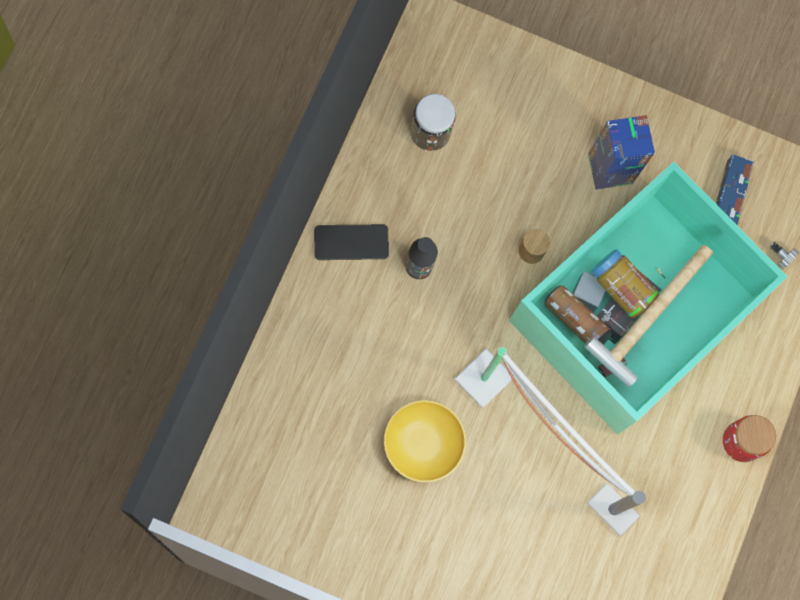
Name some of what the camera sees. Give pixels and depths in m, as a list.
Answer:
- hammer (645, 321): 2.821 m
- bolt (783, 255): 2.997 m

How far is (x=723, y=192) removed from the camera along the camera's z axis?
3011mm

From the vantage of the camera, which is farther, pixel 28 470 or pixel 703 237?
pixel 28 470

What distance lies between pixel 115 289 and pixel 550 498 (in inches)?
49.35

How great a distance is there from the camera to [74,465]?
350.5 cm

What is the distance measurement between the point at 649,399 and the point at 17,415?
1.517 metres

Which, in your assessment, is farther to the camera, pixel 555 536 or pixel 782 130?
pixel 782 130

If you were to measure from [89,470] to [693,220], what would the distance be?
1.485 metres

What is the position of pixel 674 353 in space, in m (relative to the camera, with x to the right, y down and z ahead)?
(0.530, 0.103, 2.968)

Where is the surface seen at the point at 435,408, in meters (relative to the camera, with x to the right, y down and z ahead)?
(0.067, 0.204, 2.888)

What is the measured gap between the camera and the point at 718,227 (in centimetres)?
290.1

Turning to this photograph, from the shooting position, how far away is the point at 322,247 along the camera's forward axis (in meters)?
2.963

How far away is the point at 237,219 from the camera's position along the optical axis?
366.3cm

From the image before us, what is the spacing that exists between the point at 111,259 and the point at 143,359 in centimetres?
25.3

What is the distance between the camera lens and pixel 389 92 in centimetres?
305.4

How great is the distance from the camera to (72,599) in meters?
3.437

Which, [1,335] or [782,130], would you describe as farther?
[782,130]

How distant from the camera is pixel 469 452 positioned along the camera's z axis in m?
2.900
